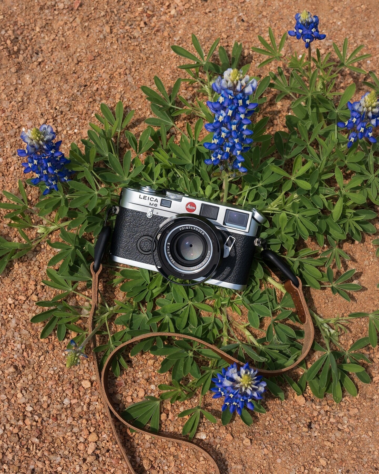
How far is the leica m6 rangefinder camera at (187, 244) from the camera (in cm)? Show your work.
Edge pixels: (115, 222), (254, 251)
True size ≈ 13.1 cm
Size in pixels = √((254 − 115)² + (251 − 222)²) = 142 px
Focal length ≈ 1040 px
Depth = focal length × true size ÷ size in pixels = 1040 × 13.1 ÷ 142 = 95.9 cm
